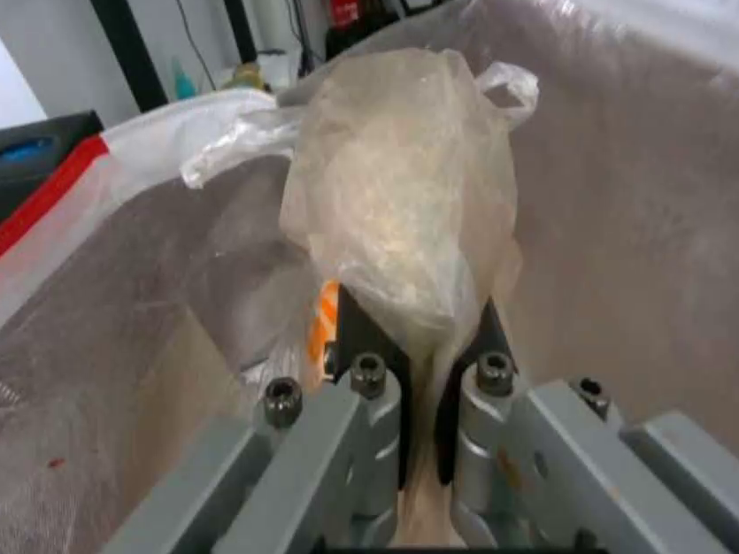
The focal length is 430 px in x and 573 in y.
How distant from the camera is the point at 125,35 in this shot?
763 millimetres

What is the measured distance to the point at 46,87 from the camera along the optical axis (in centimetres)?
72.4

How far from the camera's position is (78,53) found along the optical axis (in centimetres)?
78.9

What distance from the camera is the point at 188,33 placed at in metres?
1.08

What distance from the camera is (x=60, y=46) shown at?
0.75 metres

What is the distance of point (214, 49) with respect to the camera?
1211mm

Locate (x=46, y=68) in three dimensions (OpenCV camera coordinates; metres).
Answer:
(-0.550, -0.267, 0.725)

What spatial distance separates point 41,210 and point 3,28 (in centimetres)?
66.9

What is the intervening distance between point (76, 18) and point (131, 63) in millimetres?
119

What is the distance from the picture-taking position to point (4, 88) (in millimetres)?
696

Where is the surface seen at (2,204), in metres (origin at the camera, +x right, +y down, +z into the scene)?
(-0.558, -0.083, 0.648)

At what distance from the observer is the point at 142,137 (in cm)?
21.9

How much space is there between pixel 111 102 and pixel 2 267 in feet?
2.66
